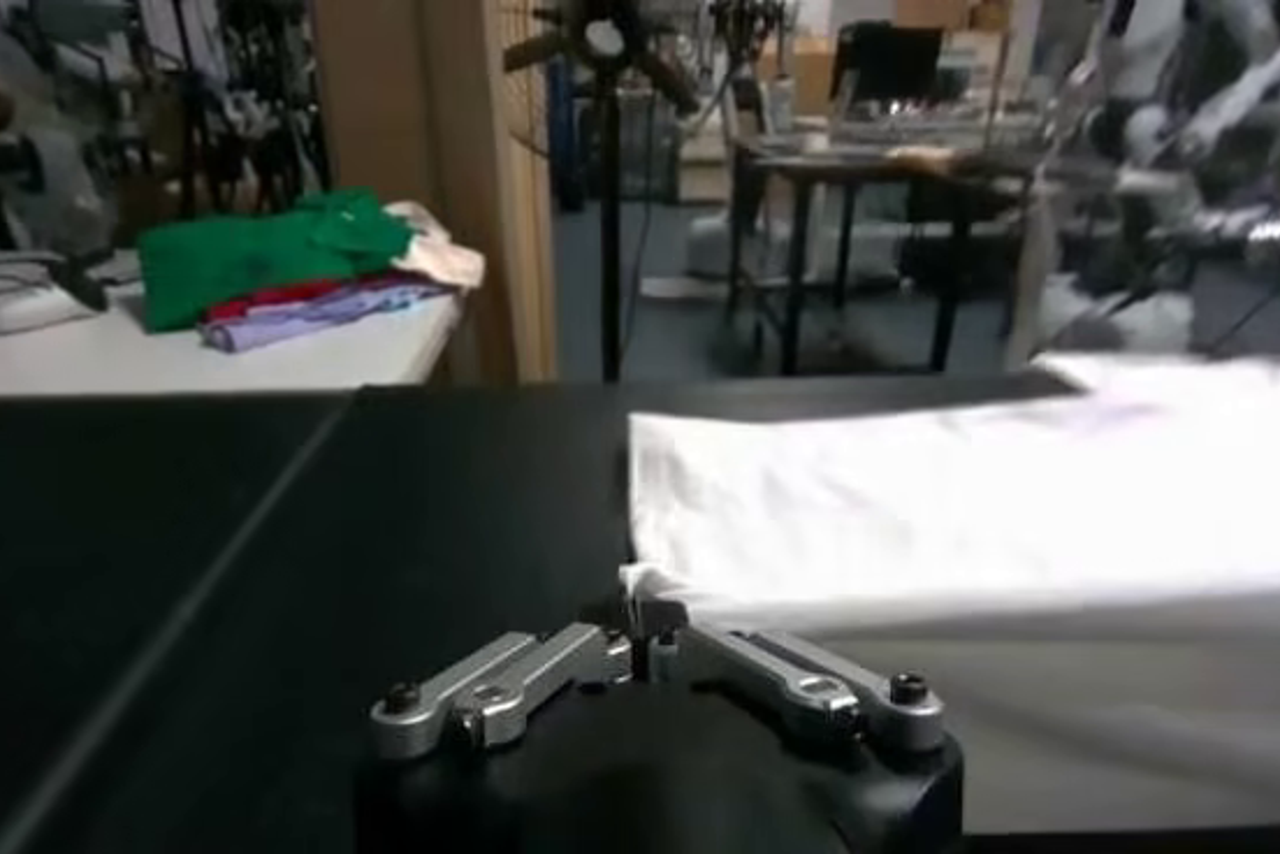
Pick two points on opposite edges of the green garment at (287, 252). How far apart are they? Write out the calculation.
Physical size ≈ 28.4 cm
Edges: (145, 282), (408, 228)
Size in the image = √((408 − 145)² + (282 − 228)²) = 268 px
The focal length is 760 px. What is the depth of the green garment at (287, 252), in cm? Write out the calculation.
Distance = focal length × physical size / size in the image = 760 × 28.4 / 268 = 80.5 cm
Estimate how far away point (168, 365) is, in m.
0.70
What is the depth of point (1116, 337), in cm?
254.7
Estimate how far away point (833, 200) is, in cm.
360.8
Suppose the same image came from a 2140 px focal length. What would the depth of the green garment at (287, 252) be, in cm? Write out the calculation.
Distance = focal length × physical size / size in the image = 2140 × 28.4 / 268 = 226.8 cm
